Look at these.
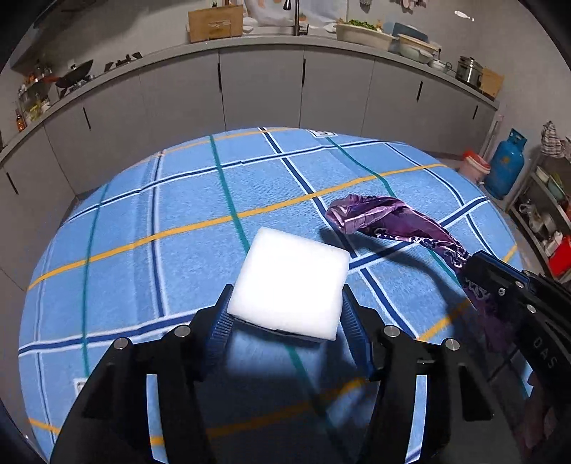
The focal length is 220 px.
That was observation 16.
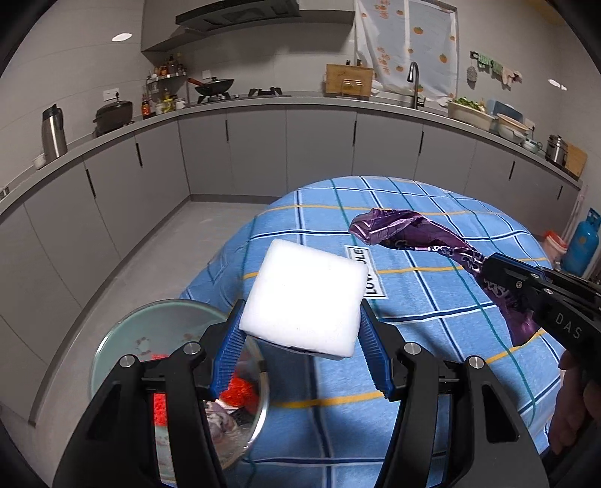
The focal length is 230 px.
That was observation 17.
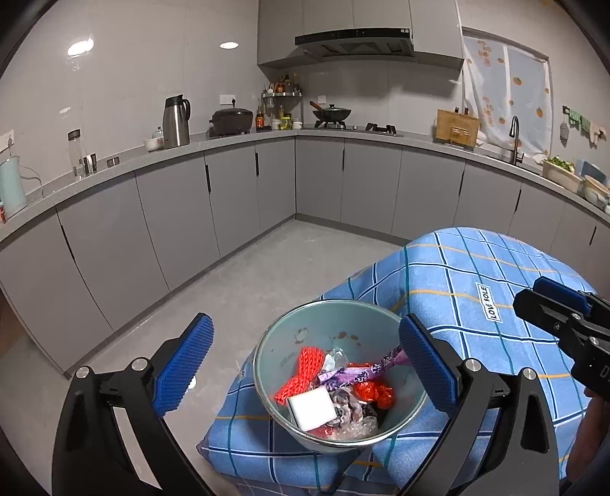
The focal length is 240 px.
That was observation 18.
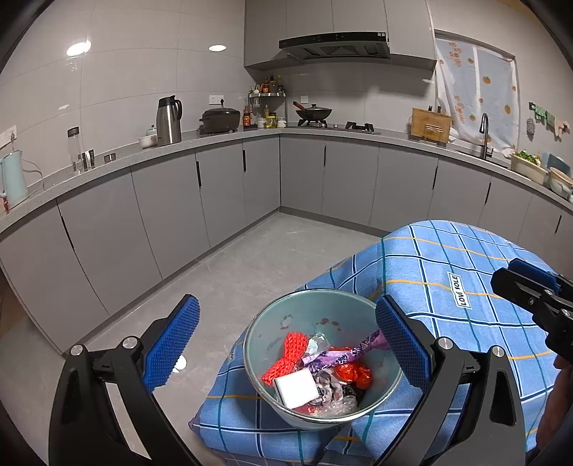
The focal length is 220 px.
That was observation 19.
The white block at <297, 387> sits 27.0 cm from the camera.
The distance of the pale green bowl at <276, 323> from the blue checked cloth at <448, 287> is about 31.5 cm.
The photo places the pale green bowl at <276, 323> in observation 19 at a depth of 34.5 cm.
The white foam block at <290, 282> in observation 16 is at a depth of 10.9 cm.
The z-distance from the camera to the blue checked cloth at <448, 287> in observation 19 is 31.5 cm.
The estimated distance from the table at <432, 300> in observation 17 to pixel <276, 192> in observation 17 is 146.7 cm.
